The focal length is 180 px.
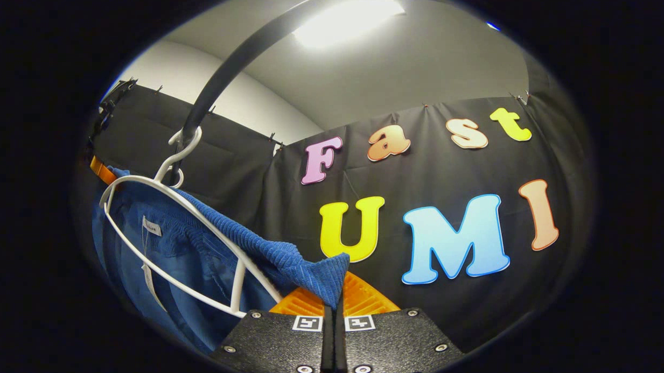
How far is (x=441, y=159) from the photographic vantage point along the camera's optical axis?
58.2 cm

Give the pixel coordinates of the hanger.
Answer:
[167, 219]

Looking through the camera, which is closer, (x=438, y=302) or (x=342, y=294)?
(x=342, y=294)

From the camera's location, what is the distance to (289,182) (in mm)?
1069

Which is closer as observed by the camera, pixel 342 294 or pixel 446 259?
pixel 342 294

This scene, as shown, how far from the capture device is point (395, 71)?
5.033 feet

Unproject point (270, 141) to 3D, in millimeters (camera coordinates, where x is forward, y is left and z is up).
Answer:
(1273, 494, 411)

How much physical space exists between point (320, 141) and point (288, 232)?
67.4 cm

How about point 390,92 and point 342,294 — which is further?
point 390,92

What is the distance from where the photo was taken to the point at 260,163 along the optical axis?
3.846 ft

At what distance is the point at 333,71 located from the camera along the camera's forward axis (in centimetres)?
171.2

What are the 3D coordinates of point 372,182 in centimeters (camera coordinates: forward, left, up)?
(72.9, -17.7, 1.9)

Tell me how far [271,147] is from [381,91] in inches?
65.71

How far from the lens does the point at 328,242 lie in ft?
2.274

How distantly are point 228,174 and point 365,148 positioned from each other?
84.6cm

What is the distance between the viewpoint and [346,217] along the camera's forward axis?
710mm

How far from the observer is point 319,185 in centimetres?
91.1

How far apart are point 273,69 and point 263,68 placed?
0.167 m
